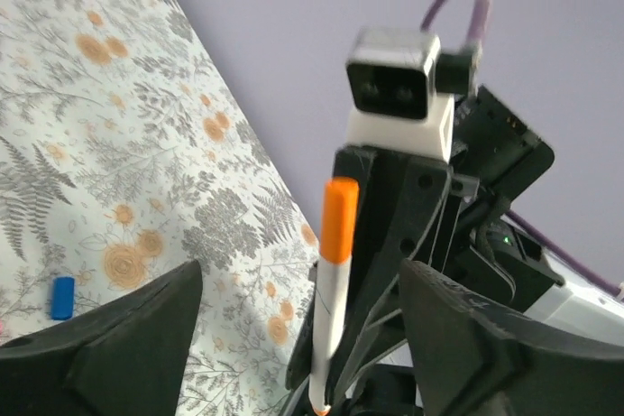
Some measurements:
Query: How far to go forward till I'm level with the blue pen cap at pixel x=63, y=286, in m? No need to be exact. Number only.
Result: 0.07
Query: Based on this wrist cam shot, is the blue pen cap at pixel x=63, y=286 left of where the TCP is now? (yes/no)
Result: Yes.
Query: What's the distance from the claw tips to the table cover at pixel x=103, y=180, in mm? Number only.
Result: 314
